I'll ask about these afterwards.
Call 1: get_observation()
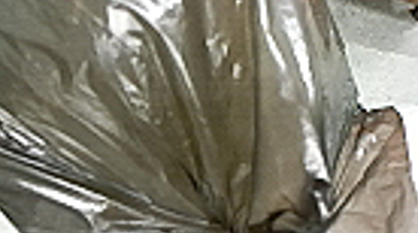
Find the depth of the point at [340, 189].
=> About 12.4 cm
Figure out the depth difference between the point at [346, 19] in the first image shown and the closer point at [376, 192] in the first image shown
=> About 72.8 cm
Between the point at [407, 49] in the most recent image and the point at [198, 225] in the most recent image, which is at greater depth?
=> The point at [407, 49] in the most recent image
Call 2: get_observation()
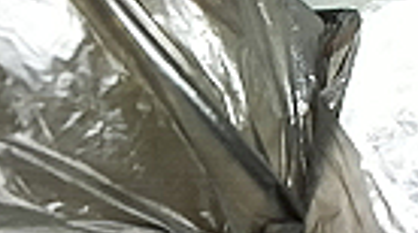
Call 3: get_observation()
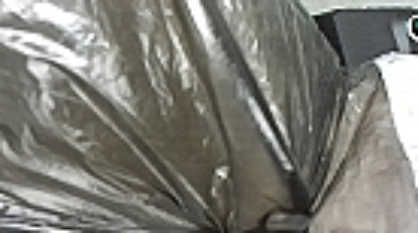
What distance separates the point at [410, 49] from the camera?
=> About 52.8 cm
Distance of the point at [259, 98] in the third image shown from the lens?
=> About 12.3 cm
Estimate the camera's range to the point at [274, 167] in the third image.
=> About 12.6 cm
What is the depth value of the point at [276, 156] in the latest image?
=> About 12.5 cm
